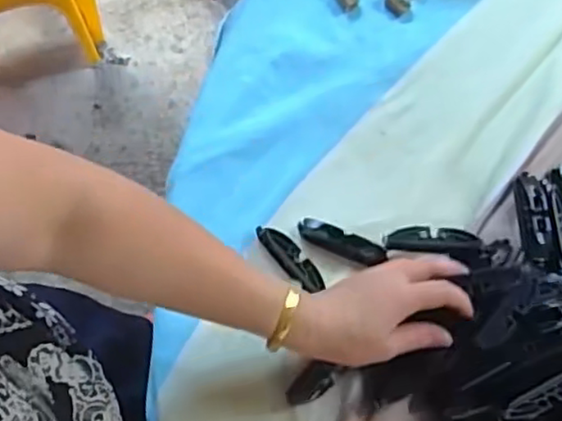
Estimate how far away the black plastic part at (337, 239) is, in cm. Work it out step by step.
Edge pixels: (298, 223), (384, 262)
Real size ≈ 7.9 cm
Apparent size = sqrt((384 - 298)^2 + (262 - 223)^2) = 94 px
Focal length ≈ 650 px
Depth = focal length * real size / apparent size = 650 * 7.9 / 94 = 54.6 cm
